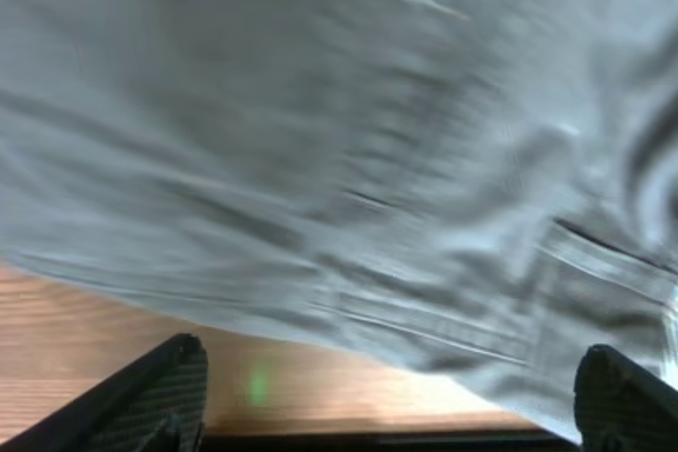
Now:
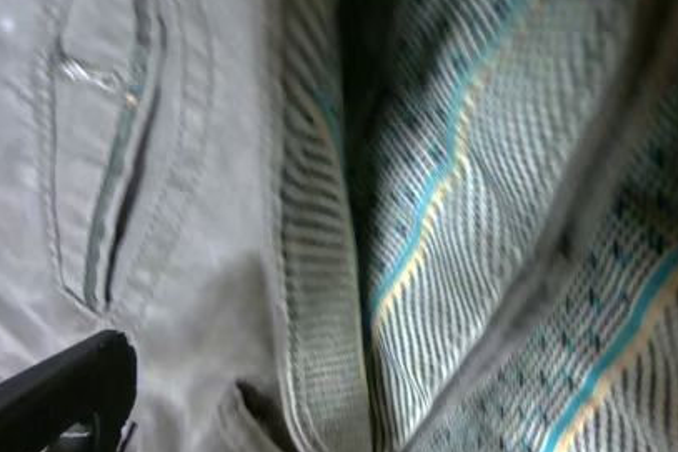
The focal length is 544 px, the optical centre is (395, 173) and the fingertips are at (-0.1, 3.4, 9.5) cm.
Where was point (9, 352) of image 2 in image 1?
[265, 261]
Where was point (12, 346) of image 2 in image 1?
[273, 254]
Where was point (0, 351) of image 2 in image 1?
[253, 263]
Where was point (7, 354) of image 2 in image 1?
[262, 263]
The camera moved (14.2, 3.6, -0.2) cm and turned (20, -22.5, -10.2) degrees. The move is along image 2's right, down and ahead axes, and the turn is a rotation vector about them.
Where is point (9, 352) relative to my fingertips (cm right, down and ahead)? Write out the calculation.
In image 1: (265, 261)
Lens distortion: small
With the camera's turn undone = (265, 261) rotated by (-20, 22.5, 10.2) degrees = (447, 465)
Parallax in x = 447 - 9 = 438 px
Pixels from centre = 447 - 395 = 52 px
Depth = (focal length * move right - pixels from centre * move ahead) / parallax = (544 * 14.2 - 52 * (-0.2)) / 438 = (7724.8 - (-10.4)) / 438 = 7735.2 / 438 = 17.7 cm
Right of the camera: about -12.8 cm
Down from the camera: about 5.9 cm
From the fingertips = (right, down, depth) - fingertips = (-12.8, 5.9, 17.7) - (-0.1, 3.4, 9.5) = (-12.7, 2.5, 8.2) cm
Between the fingers? no
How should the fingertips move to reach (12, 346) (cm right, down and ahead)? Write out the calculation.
In image 1: (273, 254)
Lens distortion: small
With the camera's turn undone = (273, 254) rotated by (-20, 22.5, 10.2) degrees = (457, 460)
Parallax in x = 457 - 12 = 445 px
Pixels from centre = 457 - 395 = 62 px
Depth = (focal length * move right - pixels from centre * move ahead) / parallax = (544 * 14.2 - 62 * (-0.2)) / 445 = (7724.8 - (-12.4)) / 445 = 7737.2 / 445 = 17.4 cm
Right of the camera: about -12.4 cm
Down from the camera: about 5.6 cm
From the fingertips = (right, down, depth) - fingertips = (-12.4, 5.6, 17.4) - (-0.1, 3.4, 9.5) = (-12.3, 2.2, 7.9) cm
Between the fingers? no
